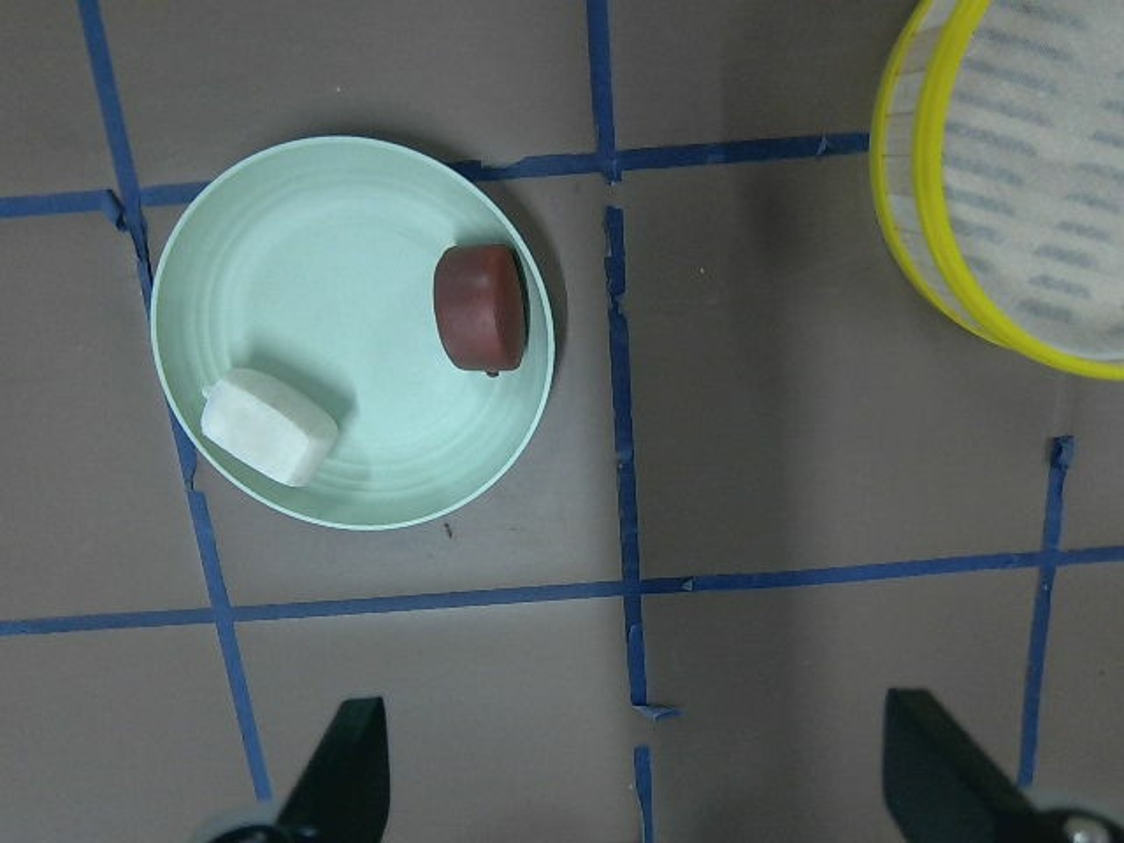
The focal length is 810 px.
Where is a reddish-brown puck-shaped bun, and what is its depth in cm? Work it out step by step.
Location: (478, 290)
Edge pixels: (476, 247), (482, 370)
Span in the image = sqrt((482 - 476)^2 + (370 - 247)^2) = 123 px
True span: about 5.8 cm
Depth = focal length * true span / span in the image = 810 * 5.8 / 123 = 38.2 cm
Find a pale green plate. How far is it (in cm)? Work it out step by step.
Location: (294, 276)
Edge pixels: (208, 189), (497, 478)
Span in the image = sqrt((497 - 208)^2 + (478 - 189)^2) = 409 px
True span: about 19.6 cm
Depth = focal length * true span / span in the image = 810 * 19.6 / 409 = 38.8 cm
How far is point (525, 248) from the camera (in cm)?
38.8
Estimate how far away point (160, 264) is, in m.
0.39
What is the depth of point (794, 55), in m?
0.39
